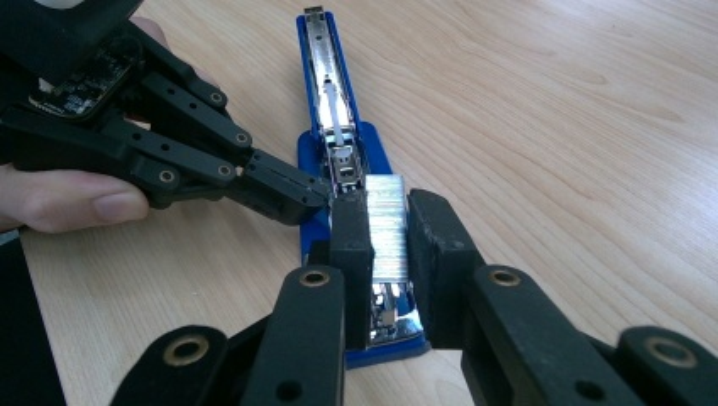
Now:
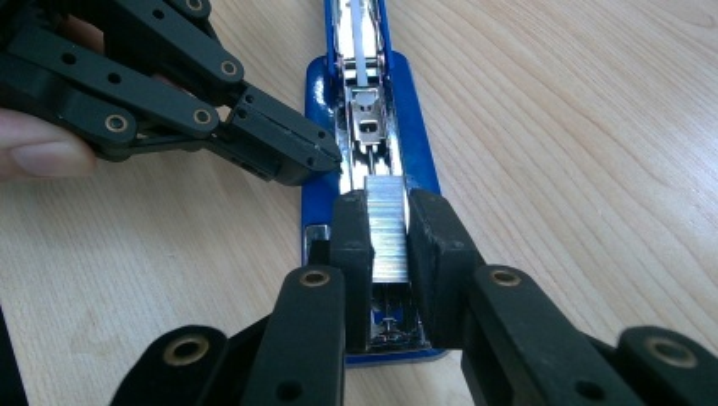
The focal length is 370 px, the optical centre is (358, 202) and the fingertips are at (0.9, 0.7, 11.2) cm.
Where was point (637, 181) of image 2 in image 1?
[567, 197]
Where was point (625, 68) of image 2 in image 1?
[544, 117]
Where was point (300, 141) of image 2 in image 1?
[296, 185]
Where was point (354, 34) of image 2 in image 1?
[331, 111]
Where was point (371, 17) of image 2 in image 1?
[343, 98]
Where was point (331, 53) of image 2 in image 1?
[314, 125]
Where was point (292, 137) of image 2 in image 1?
[289, 183]
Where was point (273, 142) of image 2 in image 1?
[275, 186]
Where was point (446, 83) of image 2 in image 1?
[407, 141]
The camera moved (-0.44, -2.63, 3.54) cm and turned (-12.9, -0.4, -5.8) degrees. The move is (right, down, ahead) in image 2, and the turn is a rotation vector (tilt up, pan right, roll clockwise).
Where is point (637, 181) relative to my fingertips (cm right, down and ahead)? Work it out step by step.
Match in image 1: (567, 197)
Lens distortion: small
Without the rotation = (567, 197) rotated by (12.9, 0.4, 5.8) degrees = (579, 134)
Disparity in x = 579 − 637 = -58 px
Pixels from centre = 579 − 358 = 221 px
Depth = (focal length × move right − pixels from centre × move ahead) ÷ disparity = (370 × (-0.44) − 221 × 3.54) ÷ (-58) = (-162.8 − 782.34) ÷ (-58) = -945.14 ÷ (-58) = 16.3 cm
Right of the camera ≈ 12.5 cm
Down from the camera ≈ -0.9 cm
Offset = (right, down, depth) − fingertips = (12.5, -0.9, 16.3) − (0.9, 0.7, 11.2) = (11.6, -1.6, 5.1) cm
Between the fingers? no
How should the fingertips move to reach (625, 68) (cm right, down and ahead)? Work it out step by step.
Match in image 1: (544, 117)
Lens distortion: small
Without the rotation = (544, 117) rotated by (12.9, 0.4, 5.8) degrees = (574, 44)
Disparity in x = 574 − 625 = -51 px
Pixels from centre = 574 − 358 = 216 px
Depth = (focal length × move right − pixels from centre × move ahead) ÷ disparity = (370 × (-0.44) − 216 × 3.54) ÷ (-51) = (-162.8 − 764.64) ÷ (-51) = -927.44 ÷ (-51) = 18.2 cm
Right of the camera ≈ 13.3 cm
Down from the camera ≈ -6.7 cm
Offset = (right, down, depth) − fingertips = (13.3, -6.7, 18.2) − (0.9, 0.7, 11.2) = (12.4, -7.4, 7.0) cm
Between the fingers? no
